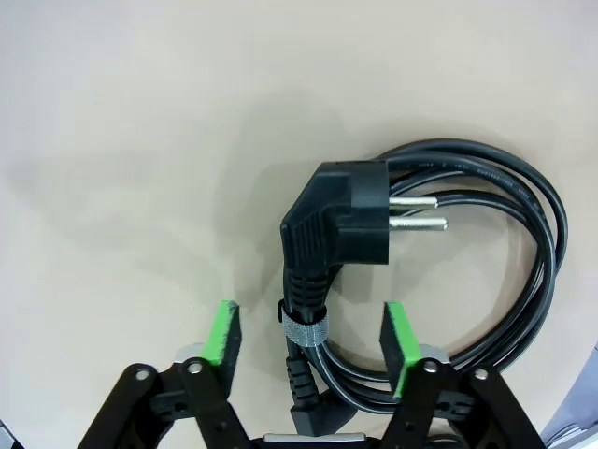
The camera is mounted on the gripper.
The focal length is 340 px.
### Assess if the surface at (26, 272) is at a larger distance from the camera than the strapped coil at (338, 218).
yes

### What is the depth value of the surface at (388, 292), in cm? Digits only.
16

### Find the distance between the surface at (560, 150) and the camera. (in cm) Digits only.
13

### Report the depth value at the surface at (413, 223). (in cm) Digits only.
12

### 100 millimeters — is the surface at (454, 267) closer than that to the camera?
no

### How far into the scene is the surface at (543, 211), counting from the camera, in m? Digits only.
0.13

